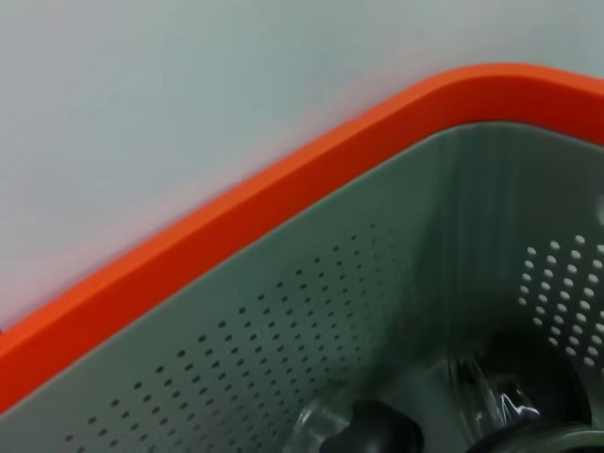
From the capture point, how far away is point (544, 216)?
26.7cm

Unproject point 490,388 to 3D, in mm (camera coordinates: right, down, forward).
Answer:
(90, 74, 270)

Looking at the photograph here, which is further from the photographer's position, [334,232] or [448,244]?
[448,244]

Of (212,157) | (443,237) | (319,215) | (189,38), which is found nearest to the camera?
(189,38)

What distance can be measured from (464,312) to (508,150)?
111 mm

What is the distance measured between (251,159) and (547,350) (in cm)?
17.3

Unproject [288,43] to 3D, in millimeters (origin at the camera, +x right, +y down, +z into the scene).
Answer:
(-3, -67, 207)

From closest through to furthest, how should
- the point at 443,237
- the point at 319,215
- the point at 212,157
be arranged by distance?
1. the point at 212,157
2. the point at 319,215
3. the point at 443,237

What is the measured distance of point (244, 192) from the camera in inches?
8.47

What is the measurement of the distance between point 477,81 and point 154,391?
7.20 inches

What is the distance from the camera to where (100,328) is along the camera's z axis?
202 millimetres

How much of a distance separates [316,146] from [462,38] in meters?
0.093

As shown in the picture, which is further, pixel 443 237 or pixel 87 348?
pixel 443 237

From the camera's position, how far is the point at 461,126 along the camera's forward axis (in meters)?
0.252

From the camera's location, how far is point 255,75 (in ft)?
0.672

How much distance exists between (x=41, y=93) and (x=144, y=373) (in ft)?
0.371

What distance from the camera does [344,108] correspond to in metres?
0.236

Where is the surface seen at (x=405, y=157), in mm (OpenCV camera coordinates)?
(48, -32, 251)

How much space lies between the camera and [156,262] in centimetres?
20.3

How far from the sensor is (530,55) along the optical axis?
30.1 centimetres

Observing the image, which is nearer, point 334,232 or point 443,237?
point 334,232

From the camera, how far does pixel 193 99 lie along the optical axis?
195 millimetres

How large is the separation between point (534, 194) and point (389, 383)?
0.147 m
